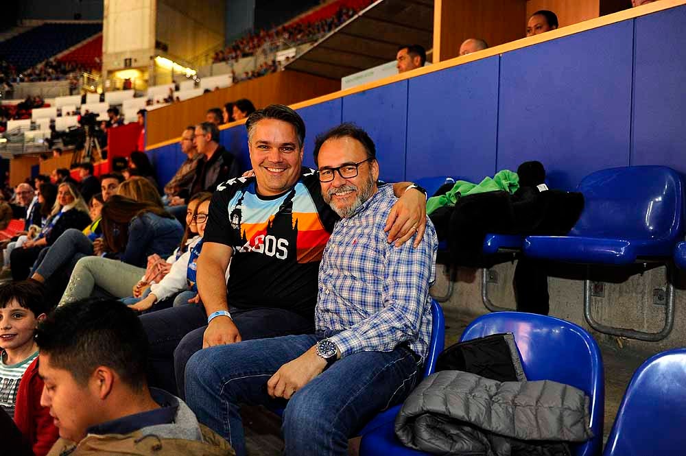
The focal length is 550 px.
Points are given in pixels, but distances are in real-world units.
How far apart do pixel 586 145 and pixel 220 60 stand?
685 inches

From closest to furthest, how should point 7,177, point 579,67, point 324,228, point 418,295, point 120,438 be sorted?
point 120,438, point 418,295, point 324,228, point 579,67, point 7,177

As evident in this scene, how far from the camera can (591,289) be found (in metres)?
2.63

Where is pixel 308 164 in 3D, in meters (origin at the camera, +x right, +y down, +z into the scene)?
(-0.27, -0.50, 4.35)

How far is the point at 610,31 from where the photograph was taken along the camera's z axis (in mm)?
2449

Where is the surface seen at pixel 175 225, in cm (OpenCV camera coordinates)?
(-99, -2, 329)

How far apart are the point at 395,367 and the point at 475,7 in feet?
11.8

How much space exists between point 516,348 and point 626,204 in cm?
132

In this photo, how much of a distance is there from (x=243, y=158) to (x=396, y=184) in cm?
389

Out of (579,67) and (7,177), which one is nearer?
(579,67)

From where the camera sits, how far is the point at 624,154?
7.88ft

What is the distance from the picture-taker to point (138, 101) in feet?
53.9

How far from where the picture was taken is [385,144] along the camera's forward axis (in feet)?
12.0

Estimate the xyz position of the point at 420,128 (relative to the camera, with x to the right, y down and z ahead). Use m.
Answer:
(0.47, -0.61, 3.39)

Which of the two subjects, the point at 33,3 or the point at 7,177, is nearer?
the point at 7,177

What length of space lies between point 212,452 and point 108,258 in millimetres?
2707

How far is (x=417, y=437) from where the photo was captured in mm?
1089

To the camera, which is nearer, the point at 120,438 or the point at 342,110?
the point at 120,438

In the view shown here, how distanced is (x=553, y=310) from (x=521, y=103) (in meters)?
1.07

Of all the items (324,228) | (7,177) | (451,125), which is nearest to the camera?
(324,228)

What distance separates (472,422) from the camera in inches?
41.4

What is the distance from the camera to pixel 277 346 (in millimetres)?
1433

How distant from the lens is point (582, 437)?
1.02m
